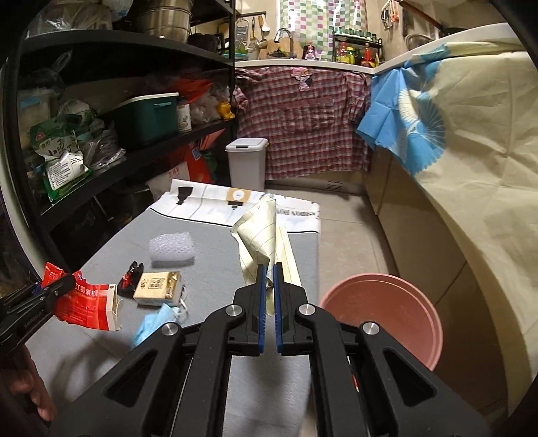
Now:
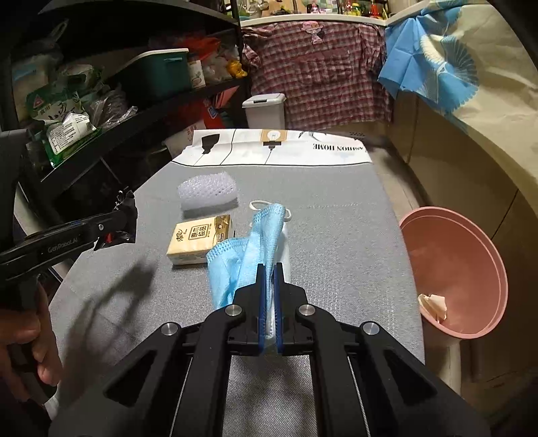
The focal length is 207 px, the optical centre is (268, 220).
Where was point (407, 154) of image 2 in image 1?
[378, 206]
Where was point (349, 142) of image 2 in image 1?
[304, 206]
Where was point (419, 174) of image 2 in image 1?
[386, 227]
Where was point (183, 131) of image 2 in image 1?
[165, 174]
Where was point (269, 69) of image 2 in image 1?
[256, 113]
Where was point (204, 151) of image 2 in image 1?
[178, 202]
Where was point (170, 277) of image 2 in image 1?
[135, 315]
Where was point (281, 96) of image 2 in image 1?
[264, 142]
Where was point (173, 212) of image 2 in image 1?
[144, 260]
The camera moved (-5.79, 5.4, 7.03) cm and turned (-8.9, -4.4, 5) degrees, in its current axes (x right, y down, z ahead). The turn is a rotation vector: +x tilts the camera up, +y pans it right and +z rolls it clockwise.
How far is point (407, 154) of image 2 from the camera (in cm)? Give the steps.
In image 1: (378, 206)
Lens distortion: too large to triangulate
Depth ~ 76.4 cm
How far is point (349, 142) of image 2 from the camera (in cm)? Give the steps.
In image 1: (304, 206)
Lens distortion: too large to triangulate
Depth ~ 41.5 cm
